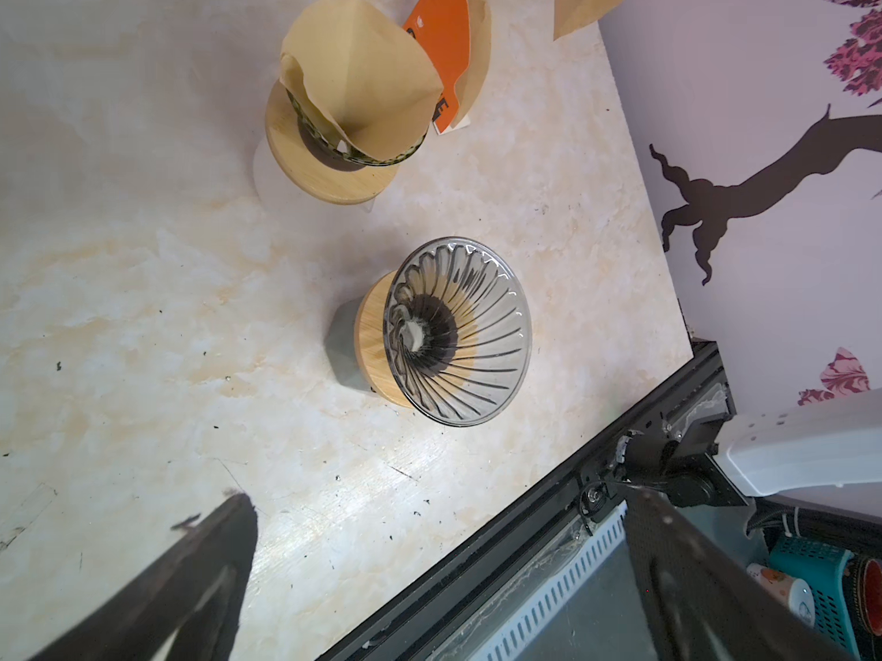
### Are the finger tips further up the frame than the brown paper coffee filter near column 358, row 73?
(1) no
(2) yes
1

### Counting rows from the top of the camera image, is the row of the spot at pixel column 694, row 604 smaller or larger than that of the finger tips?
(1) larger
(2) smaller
1

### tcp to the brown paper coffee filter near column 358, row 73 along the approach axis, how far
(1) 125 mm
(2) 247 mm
2

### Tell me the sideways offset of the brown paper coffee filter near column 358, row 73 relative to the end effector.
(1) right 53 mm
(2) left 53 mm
2

